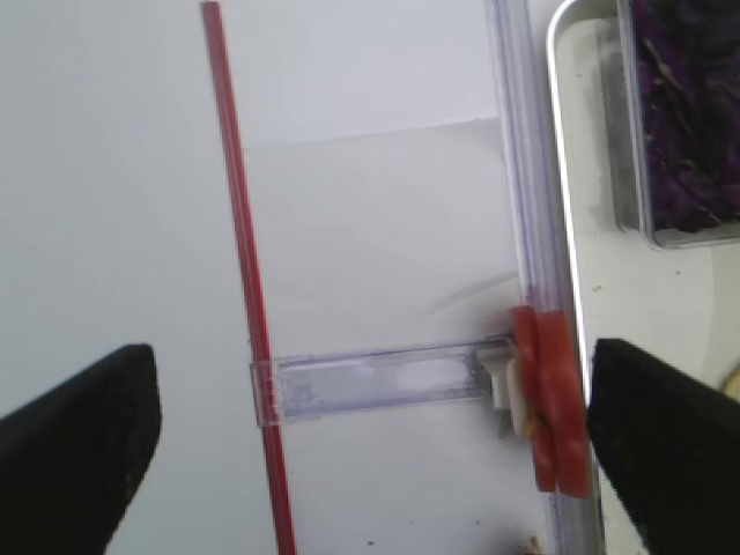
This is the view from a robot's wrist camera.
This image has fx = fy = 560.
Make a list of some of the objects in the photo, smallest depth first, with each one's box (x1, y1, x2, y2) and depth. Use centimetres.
1. purple cabbage: [632, 0, 740, 232], 29.4 cm
2. clear plastic container: [605, 0, 740, 249], 30.3 cm
3. white tray: [548, 0, 740, 555], 33.0 cm
4. white paper sheet: [247, 120, 519, 356], 33.4 cm

